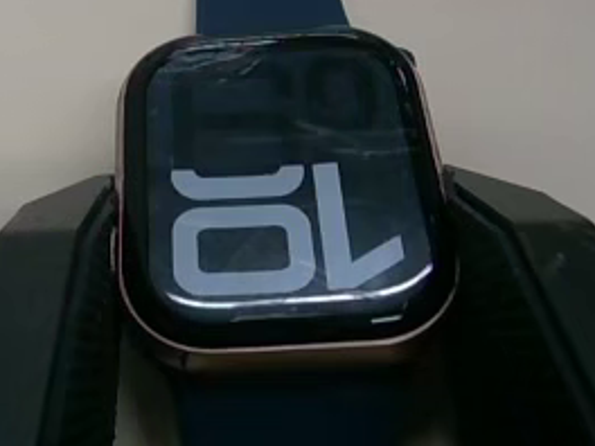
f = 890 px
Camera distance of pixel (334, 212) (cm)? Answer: 9 cm
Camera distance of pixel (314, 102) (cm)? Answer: 10 cm
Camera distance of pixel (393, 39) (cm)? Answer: 13 cm
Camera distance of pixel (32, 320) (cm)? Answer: 7 cm
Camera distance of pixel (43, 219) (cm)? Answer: 8 cm
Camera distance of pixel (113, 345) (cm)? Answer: 9 cm
